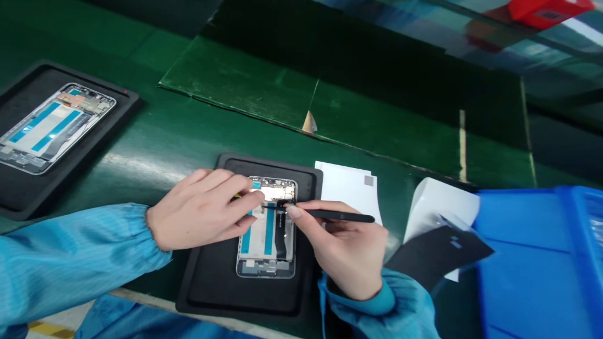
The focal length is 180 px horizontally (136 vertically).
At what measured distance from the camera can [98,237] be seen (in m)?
0.11

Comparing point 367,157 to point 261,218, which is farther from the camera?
point 367,157

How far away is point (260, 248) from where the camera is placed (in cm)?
24.8

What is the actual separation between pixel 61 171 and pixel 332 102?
429 millimetres

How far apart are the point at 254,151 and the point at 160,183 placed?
153 mm

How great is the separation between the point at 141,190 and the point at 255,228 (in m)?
0.17

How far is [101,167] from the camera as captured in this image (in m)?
0.17

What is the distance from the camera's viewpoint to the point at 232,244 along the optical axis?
0.23 meters

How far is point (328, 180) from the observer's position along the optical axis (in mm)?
338

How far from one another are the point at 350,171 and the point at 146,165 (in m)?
0.32

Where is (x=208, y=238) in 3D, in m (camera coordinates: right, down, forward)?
(-0.085, 0.089, 0.166)

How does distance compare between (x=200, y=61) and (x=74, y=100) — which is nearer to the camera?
(x=74, y=100)

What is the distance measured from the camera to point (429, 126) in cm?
46.0

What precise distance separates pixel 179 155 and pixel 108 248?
0.530ft

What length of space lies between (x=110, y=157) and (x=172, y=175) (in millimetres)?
93

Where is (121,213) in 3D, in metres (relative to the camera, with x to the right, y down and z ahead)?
(-0.170, 0.062, 0.136)

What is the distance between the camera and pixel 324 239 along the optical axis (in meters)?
0.23

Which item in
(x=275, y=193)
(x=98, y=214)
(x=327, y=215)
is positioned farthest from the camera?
(x=275, y=193)

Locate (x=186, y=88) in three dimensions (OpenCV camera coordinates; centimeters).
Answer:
(-16.4, -16.4, 23.0)

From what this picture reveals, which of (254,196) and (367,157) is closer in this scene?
(254,196)

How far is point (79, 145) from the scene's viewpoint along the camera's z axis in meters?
0.14

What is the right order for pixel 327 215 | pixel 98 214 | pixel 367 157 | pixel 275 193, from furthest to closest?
pixel 367 157
pixel 275 193
pixel 327 215
pixel 98 214

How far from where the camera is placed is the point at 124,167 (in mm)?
181
